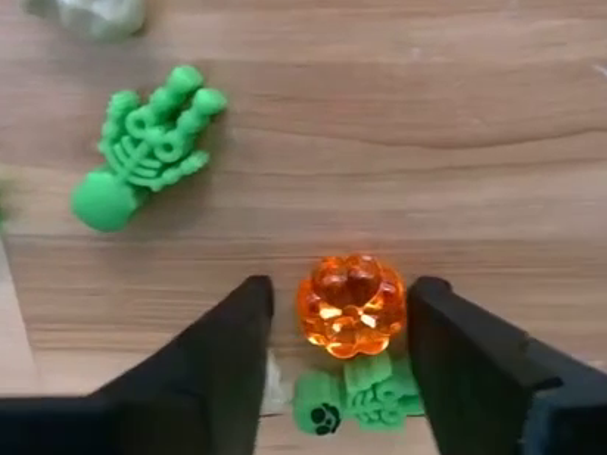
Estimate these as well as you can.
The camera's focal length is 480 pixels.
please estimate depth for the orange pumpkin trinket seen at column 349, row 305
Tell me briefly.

The orange pumpkin trinket seen at column 349, row 305 sits 10 cm from the camera.

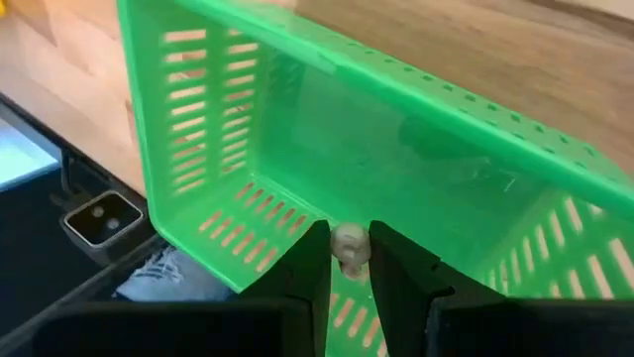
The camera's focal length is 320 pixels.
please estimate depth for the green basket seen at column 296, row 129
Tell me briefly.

The green basket seen at column 296, row 129 sits 15 cm from the camera.

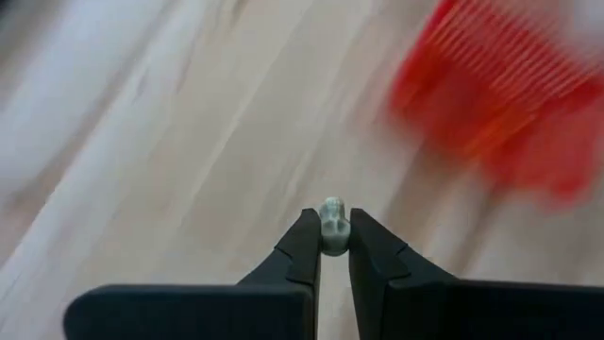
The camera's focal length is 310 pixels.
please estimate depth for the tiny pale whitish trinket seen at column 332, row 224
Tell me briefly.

The tiny pale whitish trinket seen at column 332, row 224 sits 10 cm from the camera.

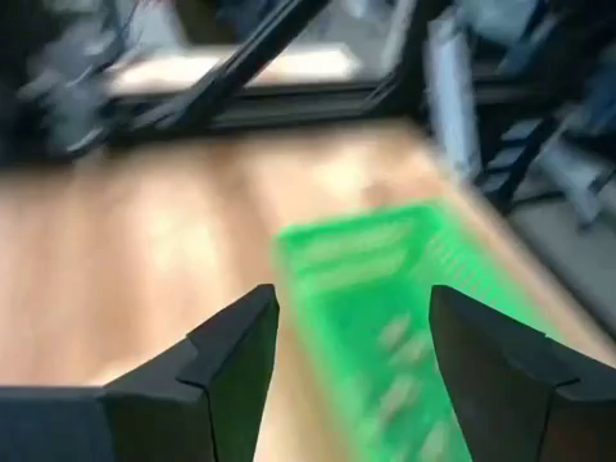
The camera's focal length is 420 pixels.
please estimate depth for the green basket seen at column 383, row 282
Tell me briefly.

The green basket seen at column 383, row 282 sits 29 cm from the camera.

